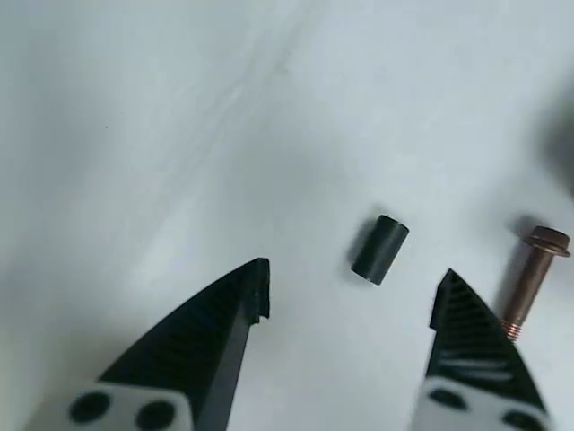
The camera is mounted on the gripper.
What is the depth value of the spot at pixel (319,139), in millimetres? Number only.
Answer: 241
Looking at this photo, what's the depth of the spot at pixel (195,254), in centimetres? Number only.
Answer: 24.7
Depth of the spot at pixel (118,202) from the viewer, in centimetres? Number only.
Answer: 26.7
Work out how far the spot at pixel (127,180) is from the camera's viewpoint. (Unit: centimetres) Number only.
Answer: 26.8
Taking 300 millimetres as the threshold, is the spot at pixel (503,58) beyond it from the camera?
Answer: no
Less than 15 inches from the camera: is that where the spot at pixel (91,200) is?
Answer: yes
